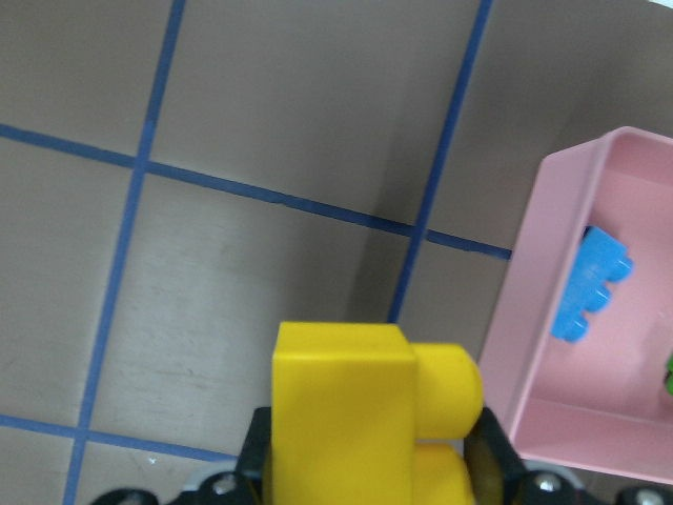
Prompt: Would the surface at (488, 247) be farther from the viewpoint than the surface at (512, 415)?
Response: Yes

Prompt: Would the surface at (386, 47) be farther from the viewpoint than the surface at (360, 391)?
Response: Yes

Prompt: Would the surface at (309, 27) be farther from the viewpoint than the surface at (647, 347)?
Response: No

Prompt: Give the depth of the surface at (260, 76) relative to the camera. (in mm)
Response: 393

Prompt: Distance between the surface at (647, 347) and the surface at (360, 391) please
(in mm)
Response: 436

Prompt: Find the real distance, not the image one, between the surface at (386, 47) and the surface at (309, 27). (in mm)
Response: 63

Prompt: how far is it the surface at (488, 247) to the surface at (260, 76)
(in mm)
Response: 241

